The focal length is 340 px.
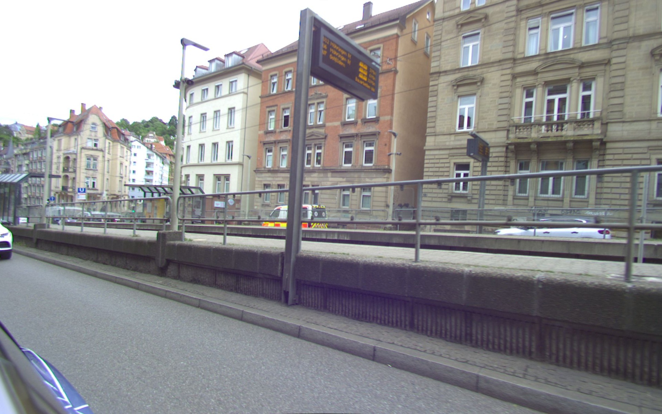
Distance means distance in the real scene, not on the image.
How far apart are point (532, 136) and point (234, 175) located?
2678 cm

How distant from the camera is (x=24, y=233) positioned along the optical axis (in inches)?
536

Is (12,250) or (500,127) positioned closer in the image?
(12,250)

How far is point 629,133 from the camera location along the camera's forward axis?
16766mm

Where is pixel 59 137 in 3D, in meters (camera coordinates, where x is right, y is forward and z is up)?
(-53.39, 68.82, 13.24)

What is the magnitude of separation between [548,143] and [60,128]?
83.9m

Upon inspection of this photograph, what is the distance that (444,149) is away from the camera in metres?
22.4

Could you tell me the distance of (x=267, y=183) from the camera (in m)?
32.6

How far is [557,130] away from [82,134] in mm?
74848

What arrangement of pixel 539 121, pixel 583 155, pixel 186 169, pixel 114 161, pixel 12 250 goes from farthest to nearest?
pixel 114 161, pixel 186 169, pixel 539 121, pixel 583 155, pixel 12 250

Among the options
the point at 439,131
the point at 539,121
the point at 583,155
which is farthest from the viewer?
the point at 439,131

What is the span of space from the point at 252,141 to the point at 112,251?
29385mm

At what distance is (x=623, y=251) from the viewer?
862 centimetres

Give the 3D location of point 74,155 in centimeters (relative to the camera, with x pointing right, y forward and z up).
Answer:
(-4768, 6521, 936)

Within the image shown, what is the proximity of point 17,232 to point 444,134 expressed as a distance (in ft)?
74.9

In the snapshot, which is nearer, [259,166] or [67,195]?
[259,166]

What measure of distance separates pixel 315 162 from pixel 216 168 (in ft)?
46.3

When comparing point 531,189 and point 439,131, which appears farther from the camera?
point 439,131

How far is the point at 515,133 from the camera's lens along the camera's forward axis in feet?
63.0

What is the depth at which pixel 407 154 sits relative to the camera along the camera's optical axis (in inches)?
1079

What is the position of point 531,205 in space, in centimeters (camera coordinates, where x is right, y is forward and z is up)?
(1151, 1928, 5)

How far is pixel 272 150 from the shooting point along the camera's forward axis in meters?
35.0

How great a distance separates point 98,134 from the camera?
6605 centimetres
